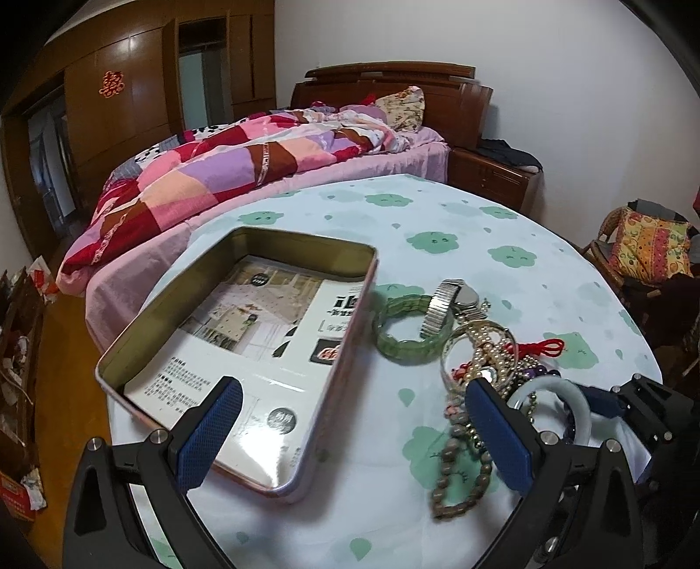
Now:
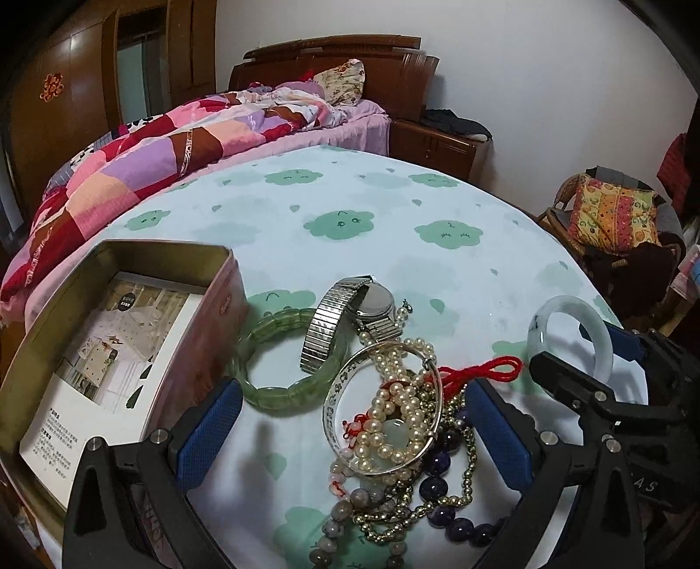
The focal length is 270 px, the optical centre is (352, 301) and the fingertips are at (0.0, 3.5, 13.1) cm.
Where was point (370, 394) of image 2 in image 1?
[467, 355]
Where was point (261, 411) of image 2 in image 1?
[393, 360]
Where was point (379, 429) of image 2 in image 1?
[479, 371]
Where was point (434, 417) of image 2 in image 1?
[511, 368]
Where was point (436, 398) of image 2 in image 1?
[512, 357]
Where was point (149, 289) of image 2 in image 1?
[283, 272]
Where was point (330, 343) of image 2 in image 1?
[443, 319]
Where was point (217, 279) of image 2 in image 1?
[370, 269]
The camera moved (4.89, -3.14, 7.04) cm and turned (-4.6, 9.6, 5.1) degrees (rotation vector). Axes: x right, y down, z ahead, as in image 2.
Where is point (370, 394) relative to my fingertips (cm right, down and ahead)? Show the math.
Same point in image 1: (467, 355)
Lens distortion: small
Corrected for the turn = (467, 355) rotated by (4.6, -9.6, -5.1) degrees = (419, 323)
Disparity in y = 323 - 394 = -71 px
Pixels from centre = 323 - 301 = 22 px
Depth = (focal length * move down - pixels from centre * move ahead) / disparity = (270 * (-3.14) - 22 * 7.04) / (-71) = (-847.8 - 154.88) / (-71) = -1002.68 / (-71) = 14.1 cm
Right of the camera: about 0.9 cm
Down from the camera: about 5.1 cm
From the fingertips = (right, down, depth) - fingertips = (0.9, 5.1, 14.1) - (0.0, 3.5, 13.1) = (0.9, 1.6, 1.0) cm
Between the fingers? maybe
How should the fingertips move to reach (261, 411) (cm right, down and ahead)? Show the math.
Same point in image 1: (393, 360)
Lens distortion: too large to triangulate
Depth: about 12.9 cm
Right of the camera: about -4.8 cm
Down from the camera: about 5.8 cm
From the fingertips = (right, down, depth) - fingertips = (-4.8, 5.8, 12.9) - (0.0, 3.5, 13.1) = (-4.8, 2.3, -0.2) cm
Between the fingers? no
